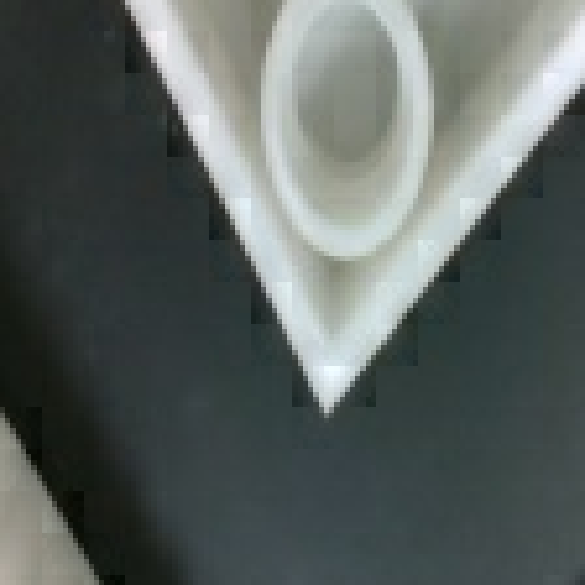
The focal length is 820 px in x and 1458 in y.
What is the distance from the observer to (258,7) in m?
0.180

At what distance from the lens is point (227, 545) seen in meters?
0.203

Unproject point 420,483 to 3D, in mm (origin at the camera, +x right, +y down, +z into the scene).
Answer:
(31, 26, 198)

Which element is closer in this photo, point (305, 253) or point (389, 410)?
point (305, 253)

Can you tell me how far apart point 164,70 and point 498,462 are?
95 mm

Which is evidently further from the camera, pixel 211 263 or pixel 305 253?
pixel 211 263

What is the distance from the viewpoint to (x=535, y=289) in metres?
0.188

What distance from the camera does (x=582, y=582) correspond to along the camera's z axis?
0.654ft

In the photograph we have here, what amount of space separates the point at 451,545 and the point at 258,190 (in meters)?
0.076

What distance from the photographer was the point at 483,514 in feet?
0.650

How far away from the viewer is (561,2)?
16.5 cm

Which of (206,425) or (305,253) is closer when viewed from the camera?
(305,253)

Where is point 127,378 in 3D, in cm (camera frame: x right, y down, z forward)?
(-3.8, 1.1, 19.8)

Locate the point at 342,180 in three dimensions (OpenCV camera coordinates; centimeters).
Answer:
(1.1, -1.4, 17.7)

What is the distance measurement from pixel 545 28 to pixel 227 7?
0.068 m

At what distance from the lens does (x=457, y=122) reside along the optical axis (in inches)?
7.02

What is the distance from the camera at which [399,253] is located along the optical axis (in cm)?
15.9

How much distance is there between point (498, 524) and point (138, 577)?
0.088 meters

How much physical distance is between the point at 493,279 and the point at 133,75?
8.5cm

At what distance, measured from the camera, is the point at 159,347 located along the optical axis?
0.642ft
